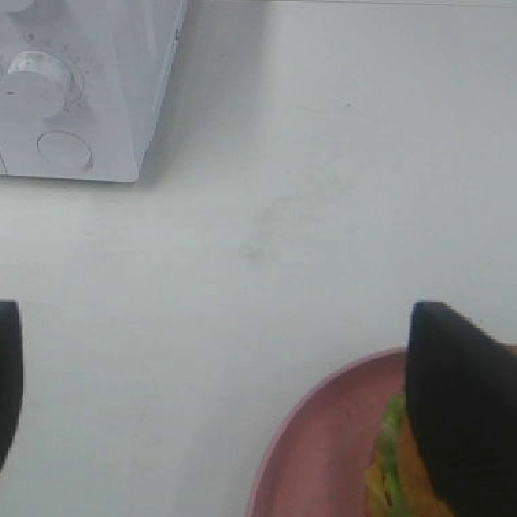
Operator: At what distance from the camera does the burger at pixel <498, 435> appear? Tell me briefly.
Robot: About 0.090 m from the camera.
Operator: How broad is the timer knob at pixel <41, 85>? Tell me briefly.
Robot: Roughly 0.038 m.
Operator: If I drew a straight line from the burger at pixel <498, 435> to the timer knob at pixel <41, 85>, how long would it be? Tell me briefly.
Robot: About 0.337 m.
